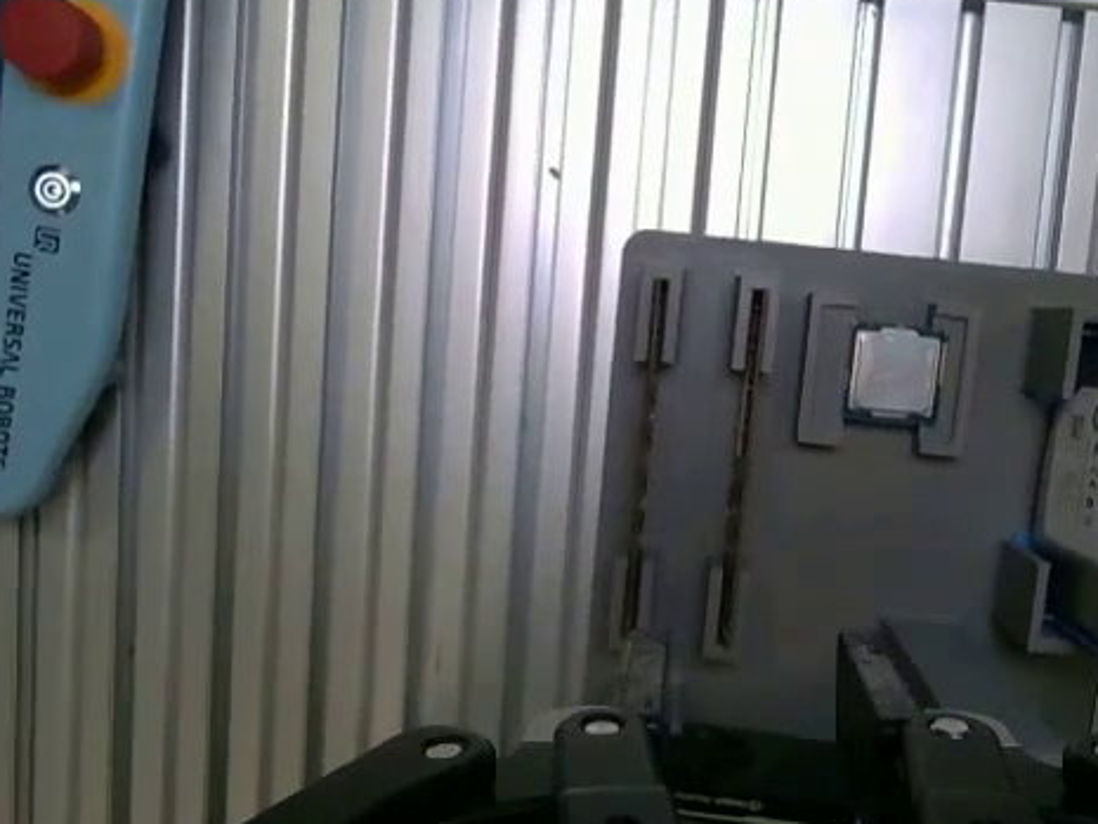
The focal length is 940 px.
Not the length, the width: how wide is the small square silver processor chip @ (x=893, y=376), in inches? Maybe 1.3 inches.
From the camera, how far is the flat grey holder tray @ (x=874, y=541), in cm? Somewhere near 36.8 centimeters.
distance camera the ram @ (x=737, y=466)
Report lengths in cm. Roughly 36.2 centimeters.
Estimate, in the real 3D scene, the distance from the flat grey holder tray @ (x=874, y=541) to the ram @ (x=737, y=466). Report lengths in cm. Approximately 6.3 centimeters.
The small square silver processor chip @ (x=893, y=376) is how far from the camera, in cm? The small square silver processor chip @ (x=893, y=376) sits about 35.1 centimeters away.
